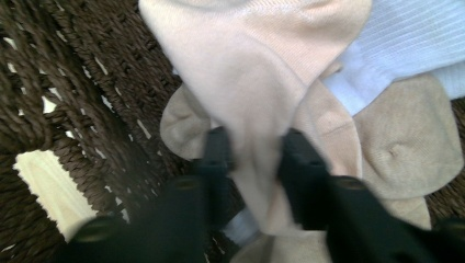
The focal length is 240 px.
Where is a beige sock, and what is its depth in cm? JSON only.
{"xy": [406, 123], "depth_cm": 11.7}
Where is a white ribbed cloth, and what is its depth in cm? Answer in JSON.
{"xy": [409, 43], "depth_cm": 11.9}
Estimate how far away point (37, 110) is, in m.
0.105
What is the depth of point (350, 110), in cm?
12.4
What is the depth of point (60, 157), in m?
0.109
